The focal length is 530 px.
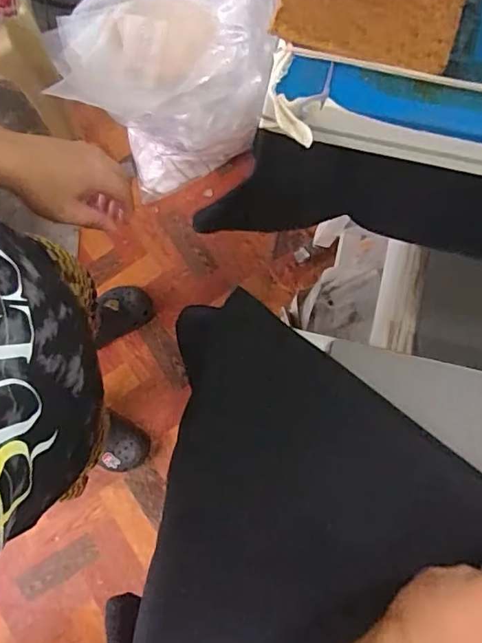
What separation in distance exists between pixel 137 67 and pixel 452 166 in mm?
955

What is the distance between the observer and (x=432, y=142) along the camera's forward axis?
449mm

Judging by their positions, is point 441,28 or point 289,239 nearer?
point 441,28

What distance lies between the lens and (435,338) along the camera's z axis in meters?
0.622

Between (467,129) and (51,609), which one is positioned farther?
(51,609)

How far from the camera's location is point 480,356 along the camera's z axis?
616 millimetres

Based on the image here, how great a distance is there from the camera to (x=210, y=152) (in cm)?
141.8

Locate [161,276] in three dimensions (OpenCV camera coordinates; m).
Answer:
(-0.235, -0.127, 1.480)

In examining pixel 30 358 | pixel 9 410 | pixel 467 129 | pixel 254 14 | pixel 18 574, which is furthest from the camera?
pixel 18 574

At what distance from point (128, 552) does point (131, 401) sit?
38.3 centimetres

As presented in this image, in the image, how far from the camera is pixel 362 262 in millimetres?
1049

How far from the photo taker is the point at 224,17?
116.7 cm

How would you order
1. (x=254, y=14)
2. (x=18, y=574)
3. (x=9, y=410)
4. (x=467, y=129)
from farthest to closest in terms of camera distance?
(x=18, y=574) → (x=254, y=14) → (x=467, y=129) → (x=9, y=410)

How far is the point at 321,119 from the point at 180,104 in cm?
75.6

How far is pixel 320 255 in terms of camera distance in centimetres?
147.7

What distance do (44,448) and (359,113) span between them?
1.164ft

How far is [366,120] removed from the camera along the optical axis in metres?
0.436

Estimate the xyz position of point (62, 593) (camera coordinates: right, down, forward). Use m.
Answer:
(-0.465, 0.699, 1.298)

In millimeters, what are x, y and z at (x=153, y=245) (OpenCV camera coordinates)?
(-259, -213, 1482)

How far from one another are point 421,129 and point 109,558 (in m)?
1.242

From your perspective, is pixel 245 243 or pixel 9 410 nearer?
pixel 9 410

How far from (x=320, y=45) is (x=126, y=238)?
1.110 metres

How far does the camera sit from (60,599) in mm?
1293
